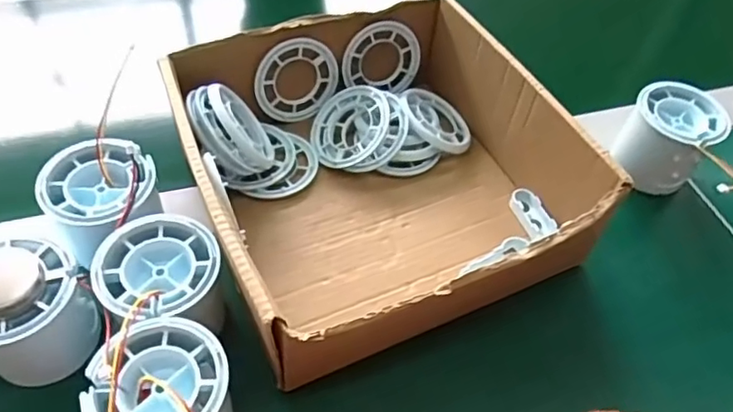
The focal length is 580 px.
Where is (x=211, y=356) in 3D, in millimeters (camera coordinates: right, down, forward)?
(-65, 63, 240)

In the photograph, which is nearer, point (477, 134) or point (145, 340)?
point (145, 340)

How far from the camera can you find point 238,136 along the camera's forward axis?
1.055ft

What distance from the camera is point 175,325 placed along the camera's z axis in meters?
0.247

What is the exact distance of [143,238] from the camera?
0.907 feet

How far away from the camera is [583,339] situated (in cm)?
32.0

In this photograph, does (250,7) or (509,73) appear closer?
(509,73)

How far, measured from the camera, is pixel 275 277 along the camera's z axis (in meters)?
0.312

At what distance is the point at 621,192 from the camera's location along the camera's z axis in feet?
0.943

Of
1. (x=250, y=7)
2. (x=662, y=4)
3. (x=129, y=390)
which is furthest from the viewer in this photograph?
(x=250, y=7)

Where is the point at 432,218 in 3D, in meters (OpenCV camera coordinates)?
(0.040, 0.007, 0.351)

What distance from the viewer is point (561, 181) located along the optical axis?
332 millimetres

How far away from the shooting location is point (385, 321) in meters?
0.237

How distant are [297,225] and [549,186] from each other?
152mm

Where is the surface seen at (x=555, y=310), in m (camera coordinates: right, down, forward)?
(0.105, 0.058, 0.319)

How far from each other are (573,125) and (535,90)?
0.033m

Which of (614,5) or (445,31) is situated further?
(614,5)

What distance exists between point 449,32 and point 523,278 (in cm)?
19.2

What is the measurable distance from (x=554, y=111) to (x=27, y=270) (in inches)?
10.72

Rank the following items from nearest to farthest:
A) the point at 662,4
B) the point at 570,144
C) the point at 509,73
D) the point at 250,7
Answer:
the point at 570,144 < the point at 509,73 < the point at 662,4 < the point at 250,7

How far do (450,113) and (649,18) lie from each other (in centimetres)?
61.4

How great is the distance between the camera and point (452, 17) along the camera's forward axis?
37.4 cm

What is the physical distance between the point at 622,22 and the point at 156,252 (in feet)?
2.693
